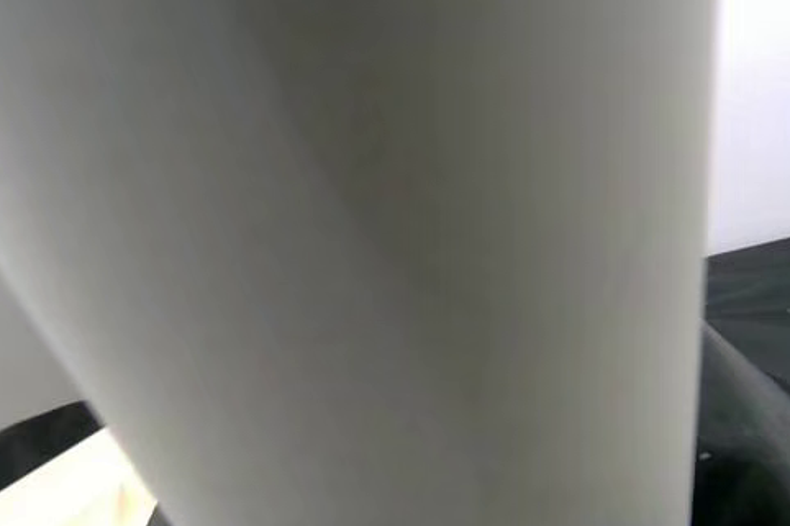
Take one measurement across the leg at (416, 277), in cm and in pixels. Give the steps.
Physical span ≈ 6.2 cm
Edges: (4, 277), (702, 277)
Span in pixels = 702 - 4 = 698 px
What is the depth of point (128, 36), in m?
0.04
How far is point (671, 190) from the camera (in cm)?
5.4
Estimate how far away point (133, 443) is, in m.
0.06
